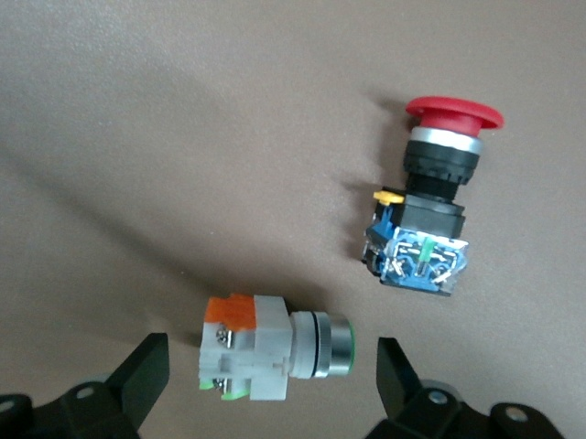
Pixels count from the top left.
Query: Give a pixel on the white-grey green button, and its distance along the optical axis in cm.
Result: (x=270, y=349), 13 cm
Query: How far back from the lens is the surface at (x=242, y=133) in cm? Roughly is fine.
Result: 15 cm.
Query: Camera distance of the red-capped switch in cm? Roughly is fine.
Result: 14 cm.
